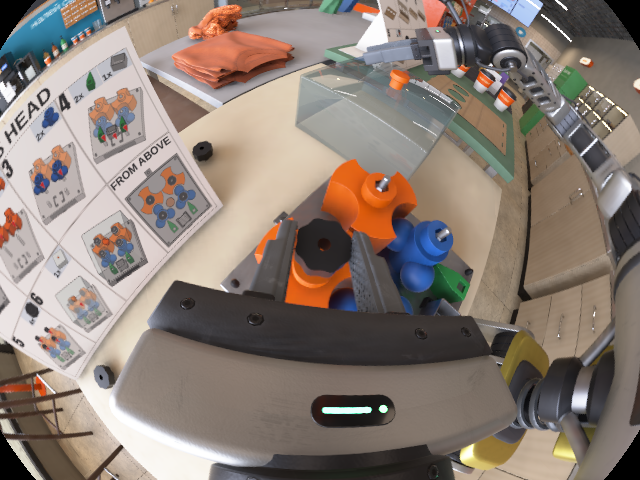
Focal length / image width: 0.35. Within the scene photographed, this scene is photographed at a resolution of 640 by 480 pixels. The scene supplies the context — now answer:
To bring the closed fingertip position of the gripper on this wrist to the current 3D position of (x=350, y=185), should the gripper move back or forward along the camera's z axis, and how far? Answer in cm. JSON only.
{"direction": "forward", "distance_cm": 8.4}

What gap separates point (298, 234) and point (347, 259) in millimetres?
35

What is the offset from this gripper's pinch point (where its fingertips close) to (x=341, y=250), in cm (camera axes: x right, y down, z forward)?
(1.1, 0.8, -1.0)

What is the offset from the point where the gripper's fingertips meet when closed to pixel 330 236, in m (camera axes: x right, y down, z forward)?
(0.005, -0.001, -0.008)

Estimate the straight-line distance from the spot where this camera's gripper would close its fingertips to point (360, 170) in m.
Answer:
0.13

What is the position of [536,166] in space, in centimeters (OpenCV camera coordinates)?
(265.5, -90.1, 172.4)

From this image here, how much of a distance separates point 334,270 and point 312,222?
1.37 inches

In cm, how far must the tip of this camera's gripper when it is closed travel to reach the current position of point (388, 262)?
15.9

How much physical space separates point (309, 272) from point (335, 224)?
0.118 feet

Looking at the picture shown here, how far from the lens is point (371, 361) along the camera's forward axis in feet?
0.17

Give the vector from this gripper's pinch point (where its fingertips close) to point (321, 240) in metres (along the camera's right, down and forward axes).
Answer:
(-0.001, 0.001, -0.005)

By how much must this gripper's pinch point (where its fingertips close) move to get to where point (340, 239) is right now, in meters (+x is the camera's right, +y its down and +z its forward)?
(0.011, 0.001, -0.007)

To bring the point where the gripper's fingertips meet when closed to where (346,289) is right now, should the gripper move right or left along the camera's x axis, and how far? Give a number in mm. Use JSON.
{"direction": "right", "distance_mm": 24}

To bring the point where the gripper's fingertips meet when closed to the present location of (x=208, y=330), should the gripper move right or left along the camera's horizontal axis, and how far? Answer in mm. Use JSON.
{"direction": "left", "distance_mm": 31}

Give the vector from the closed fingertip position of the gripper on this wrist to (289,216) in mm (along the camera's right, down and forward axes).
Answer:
(-41, -29, 132)

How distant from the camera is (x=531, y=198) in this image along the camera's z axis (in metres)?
1.64

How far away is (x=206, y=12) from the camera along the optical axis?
1689 millimetres

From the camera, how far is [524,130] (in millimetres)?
2537

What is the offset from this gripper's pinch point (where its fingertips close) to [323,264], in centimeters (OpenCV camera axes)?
(0.0, 1.6, -1.5)

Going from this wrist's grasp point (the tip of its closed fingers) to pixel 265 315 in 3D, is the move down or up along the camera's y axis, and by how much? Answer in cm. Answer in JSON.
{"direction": "down", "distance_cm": 2.2}
